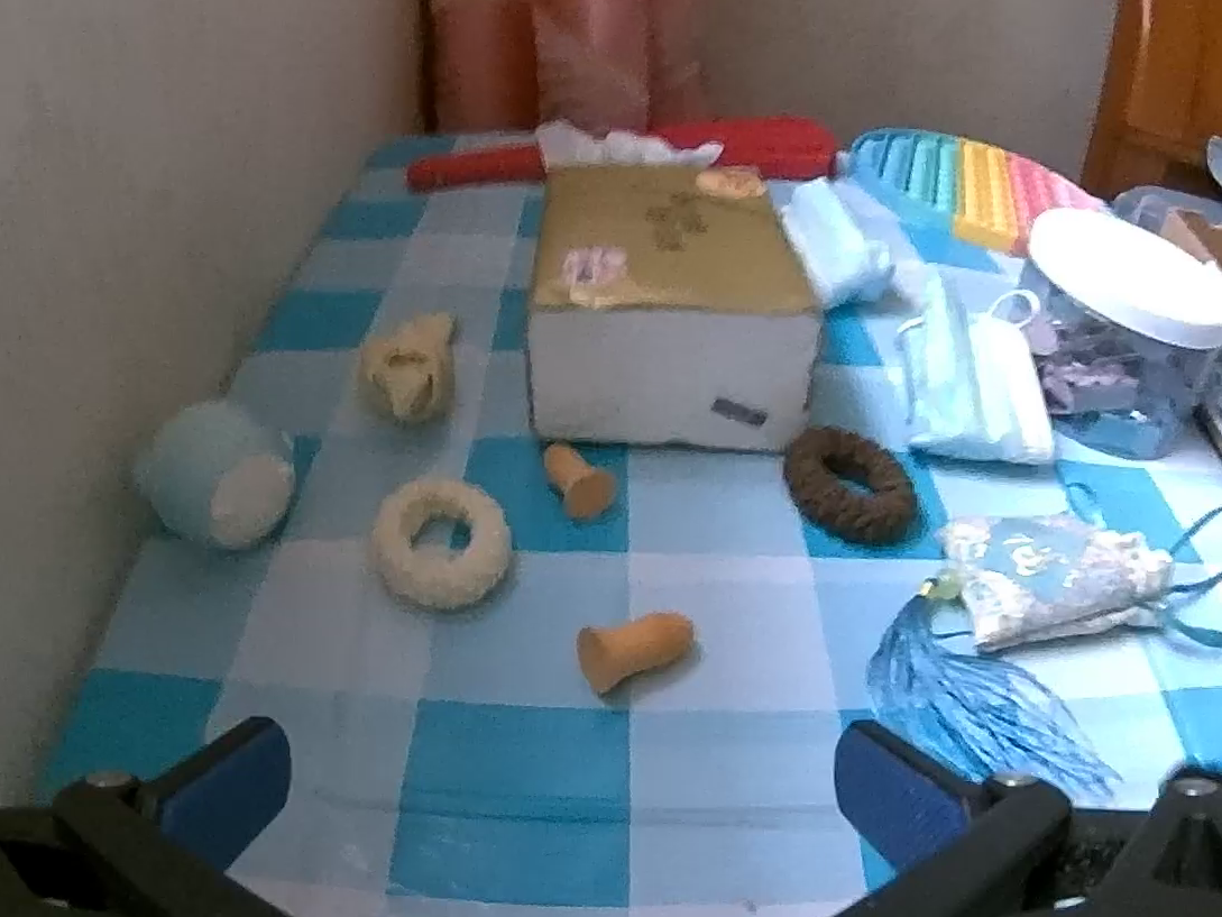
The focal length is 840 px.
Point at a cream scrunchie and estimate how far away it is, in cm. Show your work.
Position in the image: (440, 541)
Edge pixels: (372, 538), (513, 550)
Span in the image = √((513 − 372)² + (550 − 538)²) = 142 px
True span ≈ 4.2 cm
Depth = focal length × true span / span in the image = 840 × 4.2 / 142 = 24.8 cm
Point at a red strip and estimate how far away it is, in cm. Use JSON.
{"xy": [746, 147], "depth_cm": 48.9}
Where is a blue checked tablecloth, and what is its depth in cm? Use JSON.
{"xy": [530, 775], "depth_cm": 20.0}
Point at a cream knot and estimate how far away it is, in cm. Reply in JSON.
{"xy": [406, 365], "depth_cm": 28.5}
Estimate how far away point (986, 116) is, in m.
1.08
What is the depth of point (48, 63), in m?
0.17
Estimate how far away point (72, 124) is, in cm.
19.4
